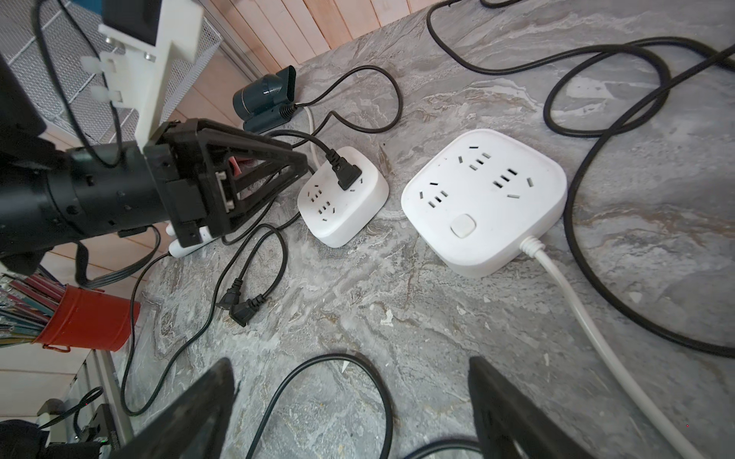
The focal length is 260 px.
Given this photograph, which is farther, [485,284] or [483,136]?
[483,136]

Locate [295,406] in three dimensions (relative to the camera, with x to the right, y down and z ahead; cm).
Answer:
(-5.3, 15.6, 23.8)

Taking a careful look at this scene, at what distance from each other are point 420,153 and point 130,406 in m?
0.539

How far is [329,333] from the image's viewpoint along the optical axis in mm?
251

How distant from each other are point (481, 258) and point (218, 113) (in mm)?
767

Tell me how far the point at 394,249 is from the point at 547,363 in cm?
13.6

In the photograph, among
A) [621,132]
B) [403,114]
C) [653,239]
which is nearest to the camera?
[653,239]

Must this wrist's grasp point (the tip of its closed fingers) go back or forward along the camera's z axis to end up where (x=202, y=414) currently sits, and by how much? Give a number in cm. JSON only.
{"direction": "back", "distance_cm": 2.0}

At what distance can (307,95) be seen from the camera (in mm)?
518

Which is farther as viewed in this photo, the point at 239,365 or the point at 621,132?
the point at 239,365

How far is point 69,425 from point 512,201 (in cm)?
73.9

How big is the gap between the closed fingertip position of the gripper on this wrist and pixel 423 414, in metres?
0.122

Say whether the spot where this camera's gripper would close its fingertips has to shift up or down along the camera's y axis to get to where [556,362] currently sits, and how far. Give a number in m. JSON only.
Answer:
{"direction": "down", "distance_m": 0.026}

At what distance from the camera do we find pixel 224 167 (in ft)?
0.618

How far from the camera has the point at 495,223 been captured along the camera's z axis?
0.590ft

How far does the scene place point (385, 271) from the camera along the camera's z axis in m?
0.246

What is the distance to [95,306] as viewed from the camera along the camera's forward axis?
0.465m

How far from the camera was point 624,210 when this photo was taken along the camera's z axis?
0.168 meters

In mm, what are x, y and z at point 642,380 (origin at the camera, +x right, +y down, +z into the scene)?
(152, 76, 135)

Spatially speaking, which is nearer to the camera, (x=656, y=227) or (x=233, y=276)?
(x=656, y=227)

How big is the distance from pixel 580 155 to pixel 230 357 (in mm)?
399

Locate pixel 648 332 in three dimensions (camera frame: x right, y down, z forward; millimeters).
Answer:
(162, 54, 140)

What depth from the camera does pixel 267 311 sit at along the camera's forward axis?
0.312 meters

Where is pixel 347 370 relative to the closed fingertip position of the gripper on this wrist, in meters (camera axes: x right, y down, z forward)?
(-0.005, 0.067, 0.129)

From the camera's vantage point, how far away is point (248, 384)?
11.01 inches

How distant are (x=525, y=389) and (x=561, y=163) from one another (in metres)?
0.158

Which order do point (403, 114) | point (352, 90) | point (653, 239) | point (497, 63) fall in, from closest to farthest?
point (653, 239)
point (497, 63)
point (403, 114)
point (352, 90)
